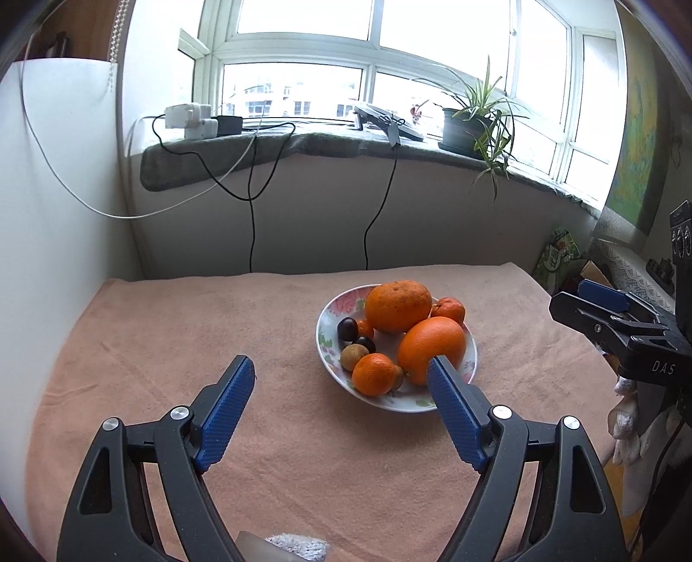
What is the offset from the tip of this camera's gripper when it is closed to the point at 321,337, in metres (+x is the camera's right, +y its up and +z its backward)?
(-0.020, -0.015, -0.133)

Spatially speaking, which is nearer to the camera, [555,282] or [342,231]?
[342,231]

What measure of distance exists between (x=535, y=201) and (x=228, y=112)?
4.130 ft

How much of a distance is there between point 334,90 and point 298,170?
2.923 feet

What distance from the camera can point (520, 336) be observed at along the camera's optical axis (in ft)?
1.068

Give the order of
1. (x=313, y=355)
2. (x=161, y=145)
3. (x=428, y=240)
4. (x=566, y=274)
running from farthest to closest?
1. (x=566, y=274)
2. (x=428, y=240)
3. (x=161, y=145)
4. (x=313, y=355)

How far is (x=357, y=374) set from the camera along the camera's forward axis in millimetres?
212

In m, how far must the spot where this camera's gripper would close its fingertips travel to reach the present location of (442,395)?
0.055

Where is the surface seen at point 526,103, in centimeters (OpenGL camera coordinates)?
(118.4, 117.9, -106.6)

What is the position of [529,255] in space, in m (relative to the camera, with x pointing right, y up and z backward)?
(0.637, 0.109, -0.732)

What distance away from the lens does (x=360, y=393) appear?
0.214m

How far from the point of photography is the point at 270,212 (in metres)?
0.468

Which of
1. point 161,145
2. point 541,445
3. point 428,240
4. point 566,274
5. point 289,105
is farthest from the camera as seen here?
point 289,105

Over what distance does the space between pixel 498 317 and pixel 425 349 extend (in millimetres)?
216

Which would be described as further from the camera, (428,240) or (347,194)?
(428,240)

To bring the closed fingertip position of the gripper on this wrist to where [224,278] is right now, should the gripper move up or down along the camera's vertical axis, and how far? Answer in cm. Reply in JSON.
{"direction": "up", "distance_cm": 4.9}

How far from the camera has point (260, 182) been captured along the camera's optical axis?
0.432 meters

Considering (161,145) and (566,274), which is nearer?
(161,145)

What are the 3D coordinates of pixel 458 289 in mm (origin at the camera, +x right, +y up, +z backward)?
(194, -3, -409)

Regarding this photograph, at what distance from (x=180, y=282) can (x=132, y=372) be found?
0.169m

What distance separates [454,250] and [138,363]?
683 mm

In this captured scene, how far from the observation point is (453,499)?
0.512 ft

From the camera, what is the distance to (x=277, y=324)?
1.019ft

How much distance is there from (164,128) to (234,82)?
0.730 metres

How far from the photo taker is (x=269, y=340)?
0.291m

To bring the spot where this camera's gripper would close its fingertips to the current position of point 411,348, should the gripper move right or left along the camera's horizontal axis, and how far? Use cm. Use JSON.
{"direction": "right", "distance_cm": 6.5}

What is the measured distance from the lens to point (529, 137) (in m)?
1.242
